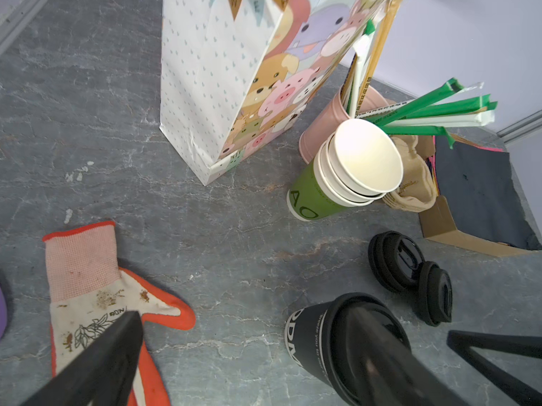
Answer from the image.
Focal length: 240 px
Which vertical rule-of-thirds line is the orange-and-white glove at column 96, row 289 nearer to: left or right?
left

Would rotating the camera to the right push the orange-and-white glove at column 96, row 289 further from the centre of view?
yes

